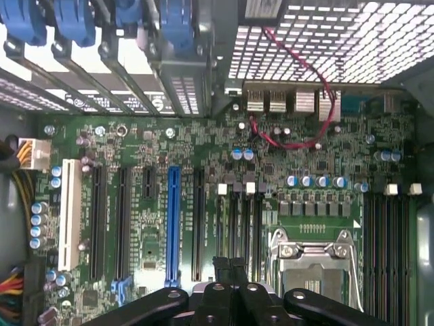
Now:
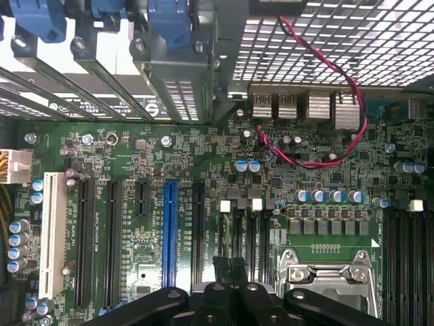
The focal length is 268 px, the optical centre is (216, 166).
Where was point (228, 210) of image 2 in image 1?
[225, 193]
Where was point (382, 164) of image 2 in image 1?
[363, 153]
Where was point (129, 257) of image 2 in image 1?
[137, 235]
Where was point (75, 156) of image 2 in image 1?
[89, 146]
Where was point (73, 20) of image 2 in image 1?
[100, 29]
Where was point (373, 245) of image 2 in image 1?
[355, 226]
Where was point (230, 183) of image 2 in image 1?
[227, 170]
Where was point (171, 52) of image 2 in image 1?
[178, 54]
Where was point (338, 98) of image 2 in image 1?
[321, 93]
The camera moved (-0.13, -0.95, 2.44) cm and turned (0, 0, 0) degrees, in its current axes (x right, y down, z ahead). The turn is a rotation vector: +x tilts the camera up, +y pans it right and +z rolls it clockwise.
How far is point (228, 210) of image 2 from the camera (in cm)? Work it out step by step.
In image 1: (225, 193)
Lens distortion: small
Corrected for the turn = (225, 193) rotated by (0, 0, 0) degrees = (225, 193)
Shift in y = 193 - 210 = -17 px
Pixels from centre = 193 - 166 = 27 px
Depth = (focal length × move down - pixels from centre × move ahead) / shift = (268 × (-0.95) - 27 × 2.44) / (-17) = (-254.6 - 65.88) / (-17) = -320.48 / (-17) = 18.9 cm
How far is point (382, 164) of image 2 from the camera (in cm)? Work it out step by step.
In image 1: (363, 153)
Lens distortion: small
Corrected for the turn = (363, 153) rotated by (0, 0, 0) degrees = (363, 153)
Shift in x = 363 - 382 = -19 px
Pixels from centre = 363 - 216 = 147 px
Depth = (focal length × move right - pixels from centre × move ahead) / shift = (268 × (-0.13) - 147 × 2.44) / (-19) = (-34.84 - 358.68) / (-19) = -393.52 / (-19) = 20.7 cm
